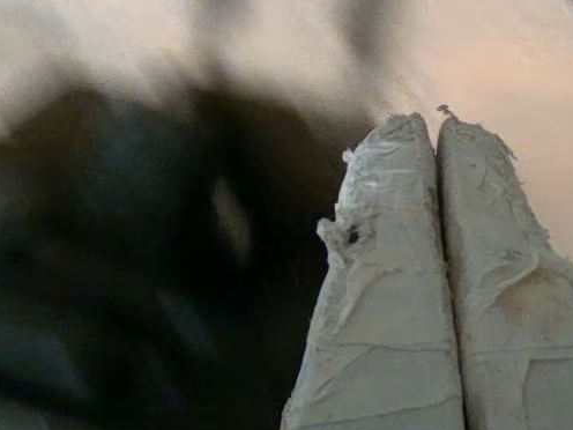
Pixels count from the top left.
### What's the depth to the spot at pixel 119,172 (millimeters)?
approximately 470 millimeters

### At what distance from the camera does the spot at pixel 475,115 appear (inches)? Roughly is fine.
approximately 17 inches

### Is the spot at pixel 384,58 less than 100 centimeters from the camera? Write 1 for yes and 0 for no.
1

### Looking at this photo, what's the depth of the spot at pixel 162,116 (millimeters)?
approximately 521 millimeters

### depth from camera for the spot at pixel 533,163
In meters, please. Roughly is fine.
approximately 0.45 meters

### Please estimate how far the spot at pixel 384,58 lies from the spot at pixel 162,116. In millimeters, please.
approximately 166 millimeters

